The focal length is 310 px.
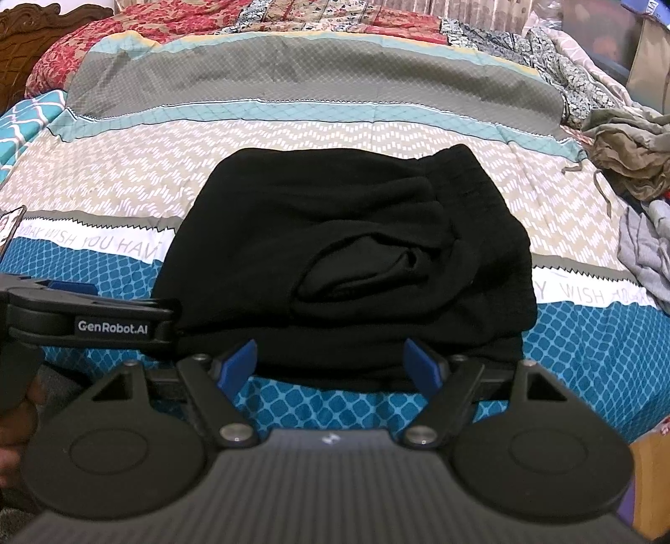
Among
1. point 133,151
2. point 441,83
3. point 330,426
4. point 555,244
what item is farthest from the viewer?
point 441,83

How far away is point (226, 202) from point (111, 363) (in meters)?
0.162

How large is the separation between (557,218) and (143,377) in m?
0.420

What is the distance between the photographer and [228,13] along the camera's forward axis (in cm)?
76.3

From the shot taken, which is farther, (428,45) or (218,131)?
(428,45)

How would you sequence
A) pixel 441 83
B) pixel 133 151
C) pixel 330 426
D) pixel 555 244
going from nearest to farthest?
pixel 330 426
pixel 555 244
pixel 133 151
pixel 441 83

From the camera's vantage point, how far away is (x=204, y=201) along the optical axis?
241 millimetres

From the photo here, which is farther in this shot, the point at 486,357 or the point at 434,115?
the point at 434,115

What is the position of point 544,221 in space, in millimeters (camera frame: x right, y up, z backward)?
(256, 57, -304)

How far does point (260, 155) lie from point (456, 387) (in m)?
0.259

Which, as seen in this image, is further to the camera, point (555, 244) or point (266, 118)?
point (266, 118)

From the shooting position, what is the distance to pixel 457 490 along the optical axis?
3.9cm

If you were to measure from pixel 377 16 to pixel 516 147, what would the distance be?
759mm

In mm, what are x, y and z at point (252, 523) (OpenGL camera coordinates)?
(-11, -37, -34)

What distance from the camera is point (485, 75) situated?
0.520 m

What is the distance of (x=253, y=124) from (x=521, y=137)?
1.553ft

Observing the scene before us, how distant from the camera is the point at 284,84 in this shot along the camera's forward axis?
577mm

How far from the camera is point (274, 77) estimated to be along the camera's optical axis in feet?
1.934

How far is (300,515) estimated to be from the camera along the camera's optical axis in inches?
1.43

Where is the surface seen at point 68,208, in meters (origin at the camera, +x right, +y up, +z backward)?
(-0.368, 0.087, -0.323)

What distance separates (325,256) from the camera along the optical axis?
18.1cm

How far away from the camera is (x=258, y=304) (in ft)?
0.580

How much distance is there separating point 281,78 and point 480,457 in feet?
2.357
